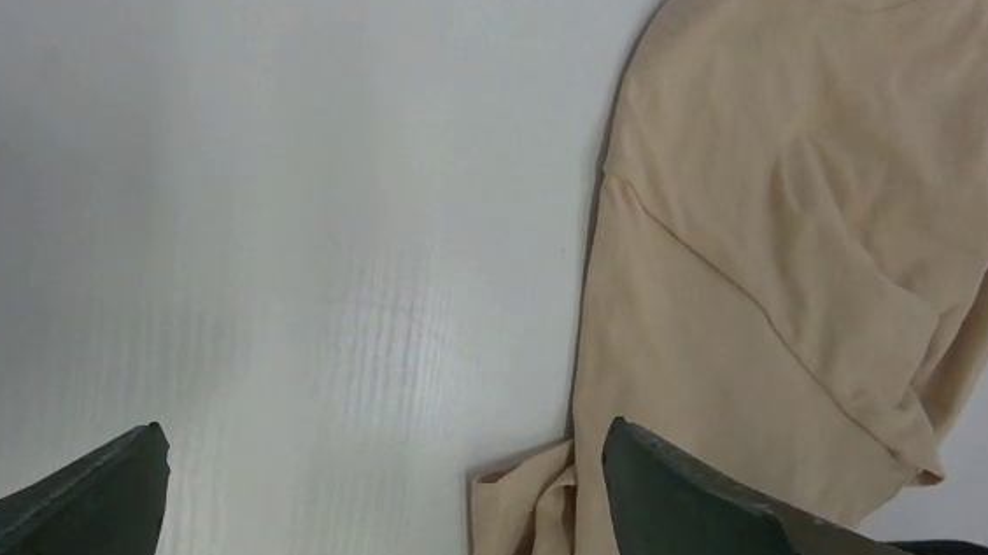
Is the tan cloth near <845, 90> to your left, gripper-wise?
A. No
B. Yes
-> A
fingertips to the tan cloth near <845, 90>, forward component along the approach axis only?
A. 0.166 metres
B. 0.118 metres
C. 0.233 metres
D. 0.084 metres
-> C
